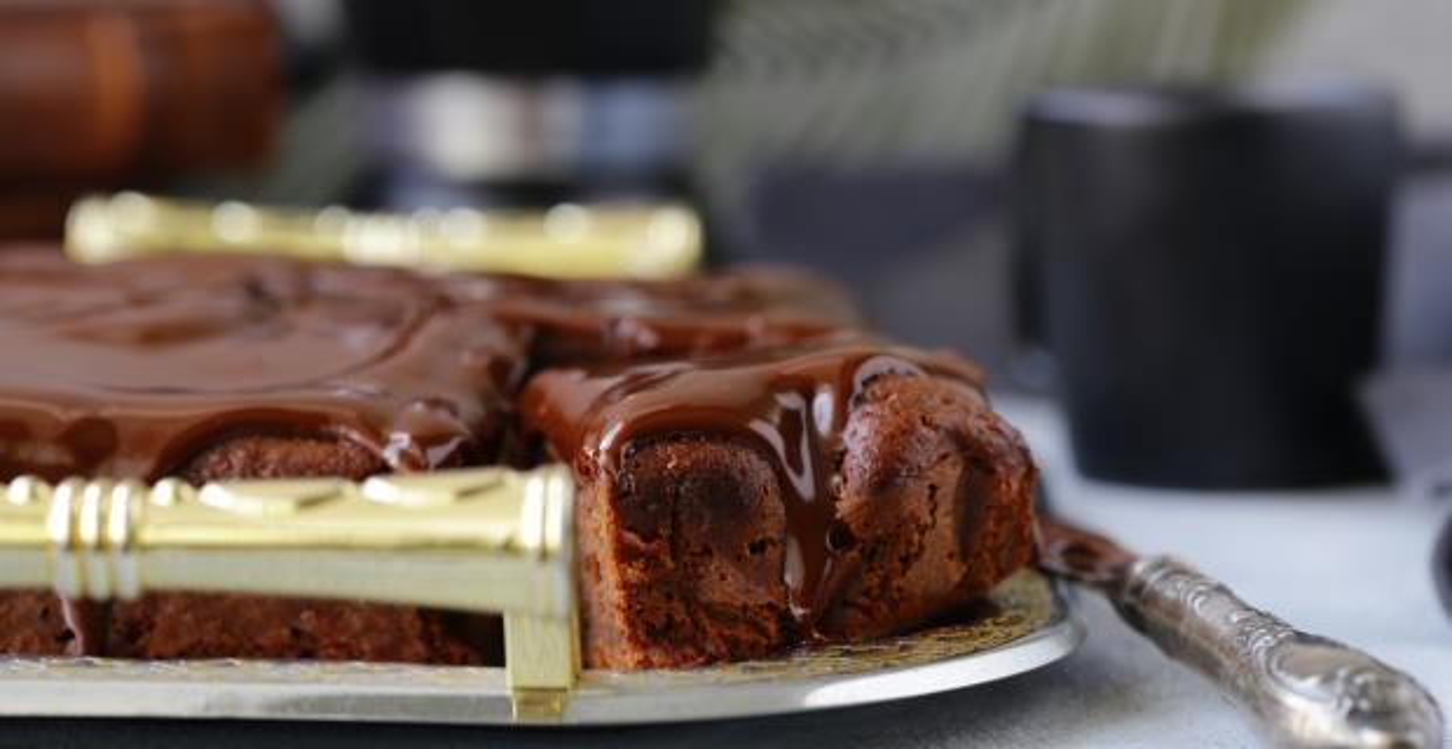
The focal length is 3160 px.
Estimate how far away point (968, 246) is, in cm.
80.0
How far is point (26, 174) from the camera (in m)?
0.839
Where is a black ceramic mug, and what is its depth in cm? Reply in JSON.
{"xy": [1207, 277], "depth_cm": 64.8}
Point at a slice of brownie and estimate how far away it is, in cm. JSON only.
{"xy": [783, 497], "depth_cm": 49.7}
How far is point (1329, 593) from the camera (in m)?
0.579
